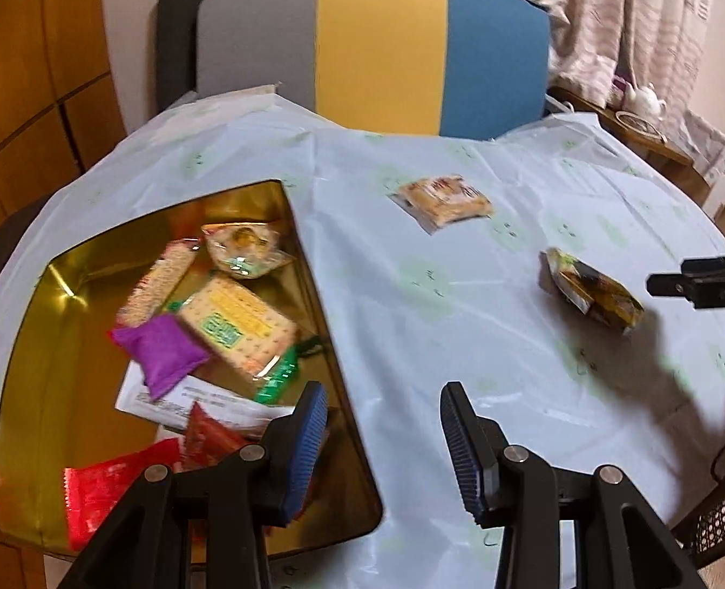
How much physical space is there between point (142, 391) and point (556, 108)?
1.215 metres

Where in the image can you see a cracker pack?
(239,324)

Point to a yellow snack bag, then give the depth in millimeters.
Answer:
(590, 291), 241 millimeters

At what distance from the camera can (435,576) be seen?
12.9cm

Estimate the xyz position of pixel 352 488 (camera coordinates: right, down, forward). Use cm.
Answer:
(-0.7, 10.8, 16.3)

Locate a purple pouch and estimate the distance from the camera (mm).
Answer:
(161, 356), 181 mm

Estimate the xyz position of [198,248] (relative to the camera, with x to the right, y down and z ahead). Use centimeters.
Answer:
(-14.3, -4.0, 26.3)

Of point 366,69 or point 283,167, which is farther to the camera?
point 366,69

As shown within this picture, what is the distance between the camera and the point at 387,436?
7.33 inches

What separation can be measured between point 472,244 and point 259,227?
0.641 ft

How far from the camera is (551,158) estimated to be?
0.476m

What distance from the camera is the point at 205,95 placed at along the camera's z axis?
0.800 metres

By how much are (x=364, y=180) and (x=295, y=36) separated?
28.78 inches

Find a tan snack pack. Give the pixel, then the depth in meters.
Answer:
[445, 197], 0.322 meters

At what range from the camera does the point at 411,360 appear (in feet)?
0.722

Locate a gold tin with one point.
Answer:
(45, 367)

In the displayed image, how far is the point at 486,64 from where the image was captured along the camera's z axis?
786 mm

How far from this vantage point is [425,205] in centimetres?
31.6

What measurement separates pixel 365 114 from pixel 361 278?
816mm

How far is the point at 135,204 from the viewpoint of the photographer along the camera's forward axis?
1.157 feet

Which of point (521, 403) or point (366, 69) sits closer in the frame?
point (521, 403)
